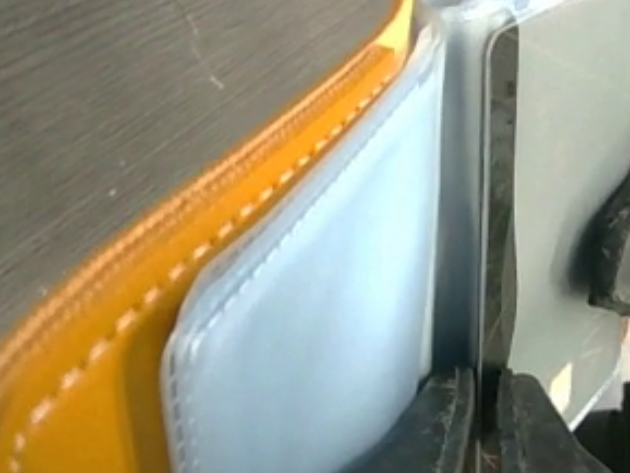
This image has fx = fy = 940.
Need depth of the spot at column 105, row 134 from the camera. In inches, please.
~12.5in

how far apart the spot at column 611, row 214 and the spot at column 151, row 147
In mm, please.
~210mm

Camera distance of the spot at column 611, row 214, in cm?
~15.5cm

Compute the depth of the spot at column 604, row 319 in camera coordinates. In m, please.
~0.171m

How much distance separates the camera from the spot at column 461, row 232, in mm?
~128mm

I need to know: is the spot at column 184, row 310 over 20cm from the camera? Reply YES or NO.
NO

